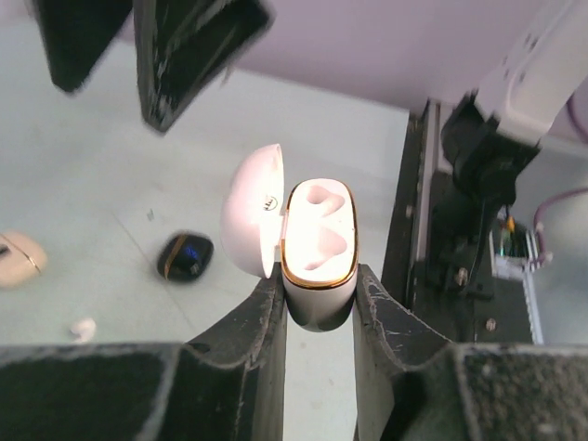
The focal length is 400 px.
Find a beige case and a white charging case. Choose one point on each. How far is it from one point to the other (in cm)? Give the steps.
Beige case: pixel (9, 257), depth: about 33.3 cm
White charging case: pixel (310, 231), depth: about 11.9 cm
Offset in the image plane: about 26.6 cm
Depth offset = 33.3 - 11.9 = 21.4 cm
Total distance = sqrt(offset in the image plane^2 + depth offset^2) = sqrt(26.6^2 + 21.4^2) = 34.1 cm
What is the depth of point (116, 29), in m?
0.24
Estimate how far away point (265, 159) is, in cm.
11.9
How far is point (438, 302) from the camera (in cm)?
39.2
